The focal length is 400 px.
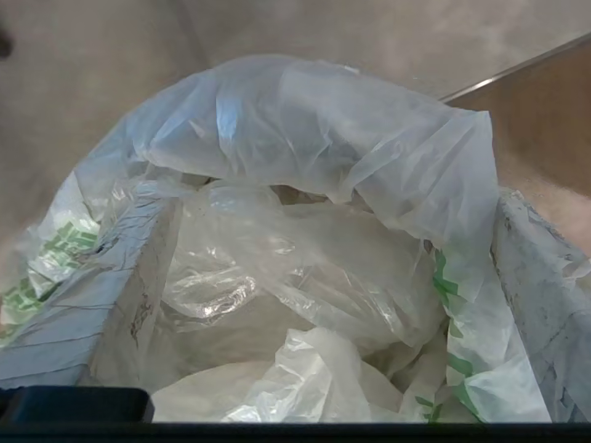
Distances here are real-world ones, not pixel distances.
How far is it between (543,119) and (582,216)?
0.352 ft

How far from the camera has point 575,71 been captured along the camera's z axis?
386 millimetres

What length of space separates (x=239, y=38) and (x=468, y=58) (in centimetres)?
23.9

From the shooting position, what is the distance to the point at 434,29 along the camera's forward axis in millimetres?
400

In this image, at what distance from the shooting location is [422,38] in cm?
40.2

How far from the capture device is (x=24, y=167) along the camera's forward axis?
0.485m

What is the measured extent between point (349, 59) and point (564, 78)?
21.2 centimetres

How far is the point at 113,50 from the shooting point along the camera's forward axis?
45.0cm

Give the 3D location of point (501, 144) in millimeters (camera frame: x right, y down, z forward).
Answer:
(213, -80, 409)

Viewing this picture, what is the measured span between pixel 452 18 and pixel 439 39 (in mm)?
23

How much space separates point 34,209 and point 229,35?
32.1 centimetres

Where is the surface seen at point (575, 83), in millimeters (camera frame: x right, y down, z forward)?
(276, -136, 388)

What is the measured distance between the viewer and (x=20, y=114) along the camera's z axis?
47.7cm

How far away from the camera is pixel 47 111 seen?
0.471 metres

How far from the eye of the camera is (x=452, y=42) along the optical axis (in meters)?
0.399

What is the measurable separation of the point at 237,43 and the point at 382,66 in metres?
0.156

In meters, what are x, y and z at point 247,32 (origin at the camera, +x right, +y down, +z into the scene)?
(-0.052, -0.202, 0.424)

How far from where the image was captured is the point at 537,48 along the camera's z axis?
389mm
